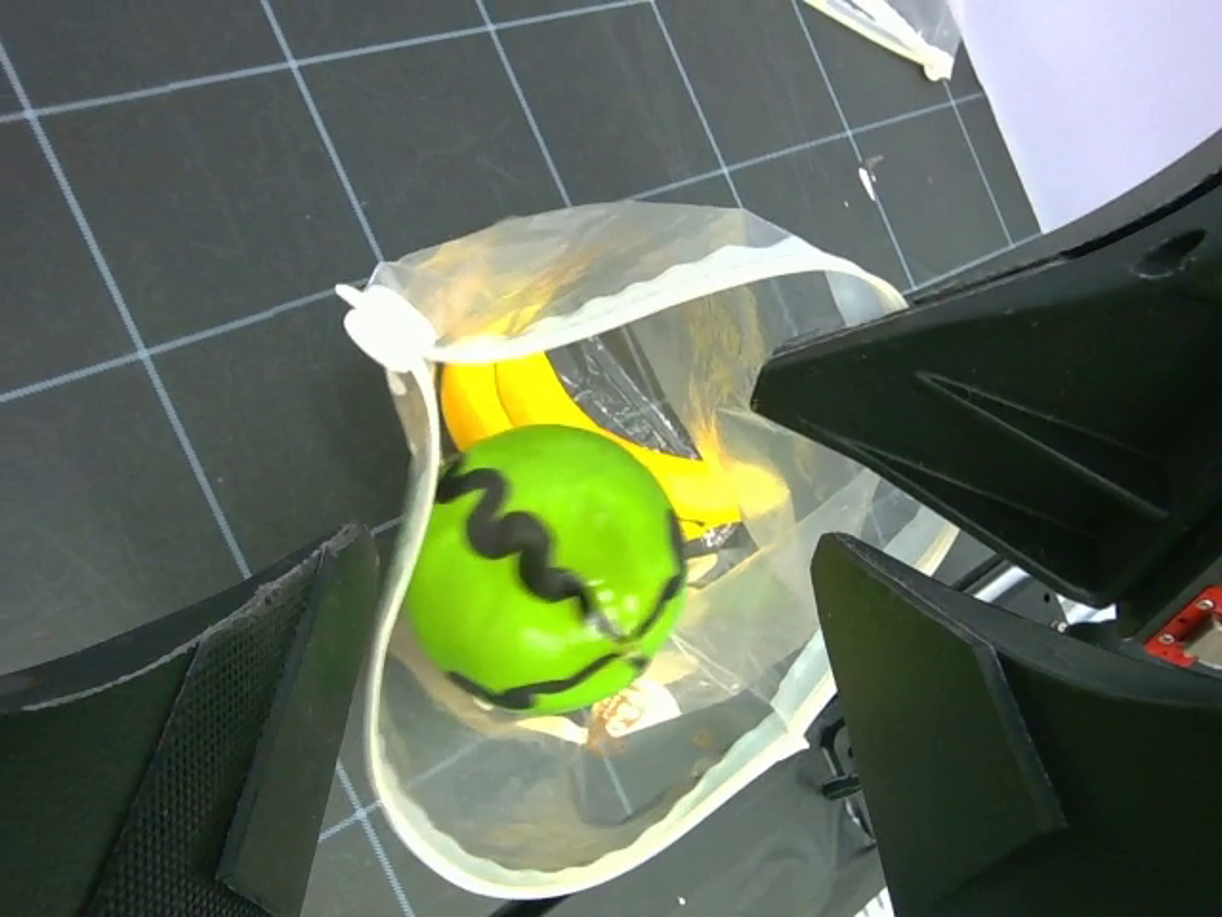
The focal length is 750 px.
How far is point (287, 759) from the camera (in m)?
0.11
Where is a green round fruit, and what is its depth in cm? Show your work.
Pixel: (545, 591)
Opposite edges: (512, 710), (591, 435)
Size in the image = sqrt((591 - 512)**2 + (710 - 435)**2) = 286 px
Physical size ~ 7.4 cm
Distance from the camera = focal length * physical size / size in the image = 750 * 7.4 / 286 = 19.4 cm
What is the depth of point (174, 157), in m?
0.33
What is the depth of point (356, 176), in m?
0.35
